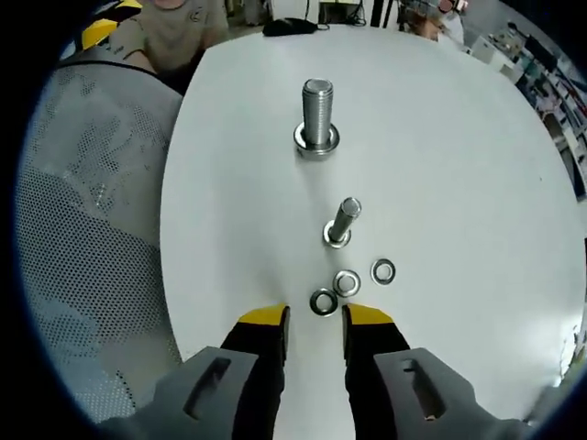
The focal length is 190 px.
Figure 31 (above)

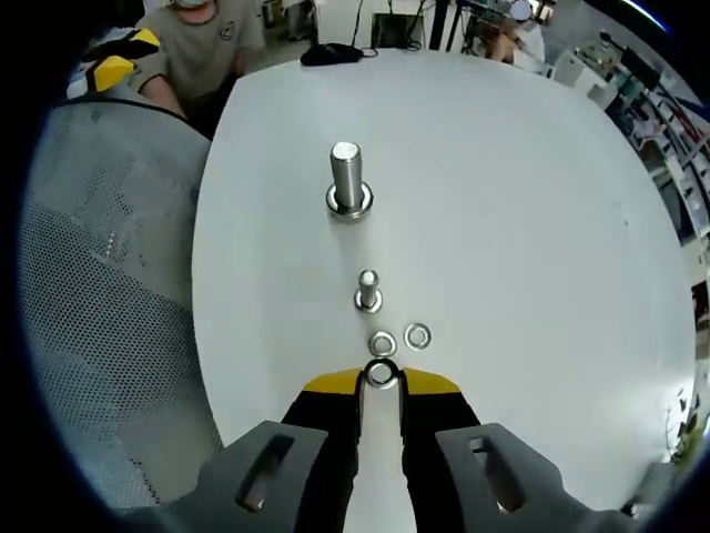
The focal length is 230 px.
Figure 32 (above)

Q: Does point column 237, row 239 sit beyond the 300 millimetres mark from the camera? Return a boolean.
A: False
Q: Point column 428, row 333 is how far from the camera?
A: ~163 millimetres.
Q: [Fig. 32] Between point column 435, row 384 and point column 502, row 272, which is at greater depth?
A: Point column 502, row 272.
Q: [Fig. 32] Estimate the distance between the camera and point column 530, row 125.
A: ~259 millimetres.
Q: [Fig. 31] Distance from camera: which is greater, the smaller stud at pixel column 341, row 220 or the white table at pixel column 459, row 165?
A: The white table.
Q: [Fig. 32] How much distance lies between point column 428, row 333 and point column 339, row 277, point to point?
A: ~79 millimetres.
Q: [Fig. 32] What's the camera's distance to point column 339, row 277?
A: ~177 millimetres.
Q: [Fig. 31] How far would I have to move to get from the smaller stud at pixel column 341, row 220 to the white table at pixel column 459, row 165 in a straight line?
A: ~174 millimetres.
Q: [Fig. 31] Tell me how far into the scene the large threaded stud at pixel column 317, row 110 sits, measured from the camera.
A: ~110 millimetres.
